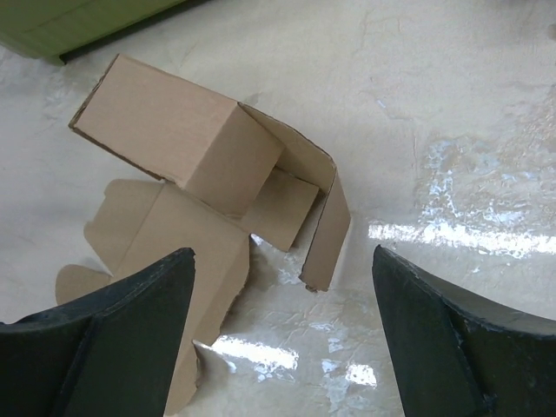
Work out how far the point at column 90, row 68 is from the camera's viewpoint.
378 mm
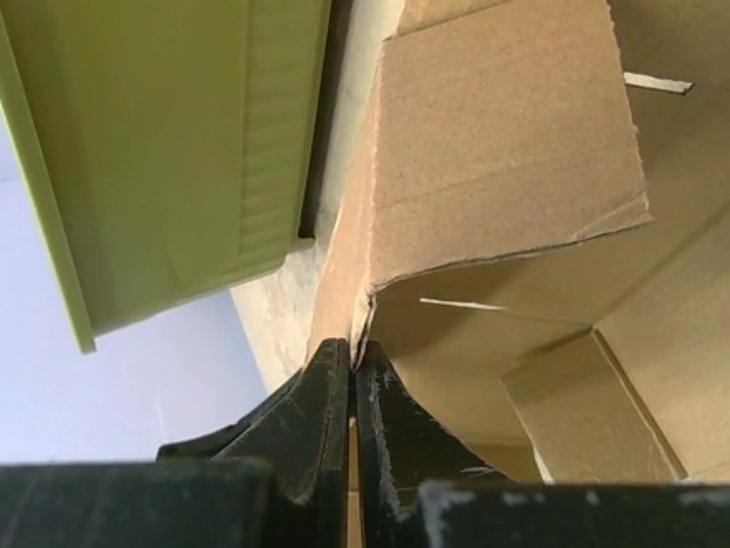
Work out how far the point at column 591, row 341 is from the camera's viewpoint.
226 mm
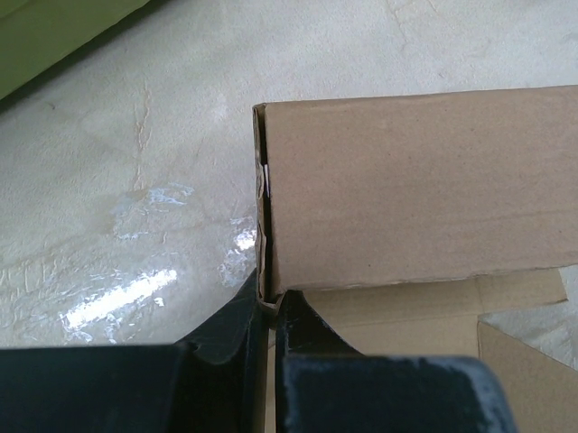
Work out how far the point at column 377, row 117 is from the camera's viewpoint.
105 mm
